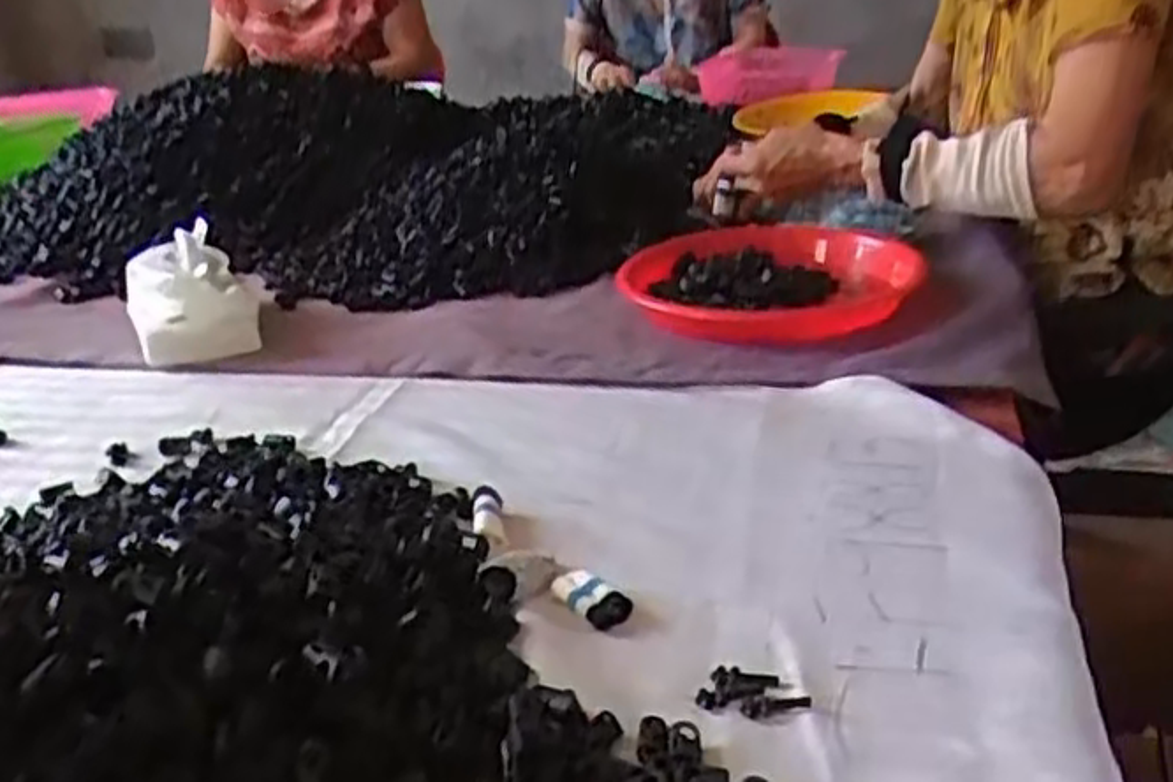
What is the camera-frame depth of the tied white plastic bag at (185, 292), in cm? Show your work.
Opposite edges: (199, 216), (199, 363)
Actual size across the view ≈ 11.8 cm
Apparent size = 363 − 216 = 147 px
Focal length ≈ 1090 px
Depth = focal length × actual size / apparent size = 1090 × 11.8 / 147 = 87.5 cm
